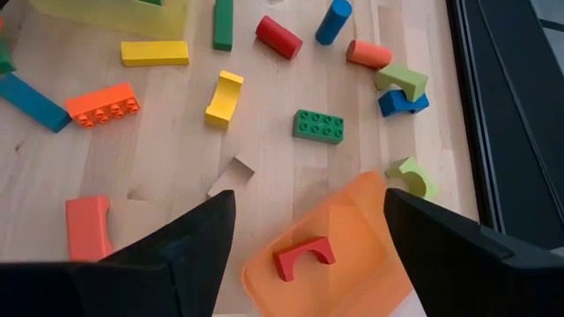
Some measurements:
Out of the green bar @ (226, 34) and the orange tray @ (359, 286), the one positioned farther from the gripper's fingertips is the green bar.
The red block @ (273, 34), when compared with the long yellow block @ (142, 53) in the photo, sits on the right.
Toward the long yellow block @ (142, 53), the orange tray @ (359, 286) must move in the image in this vertical direction: up.
The vertical direction in the image that takes the gripper toward the red block @ (273, 34) is up.
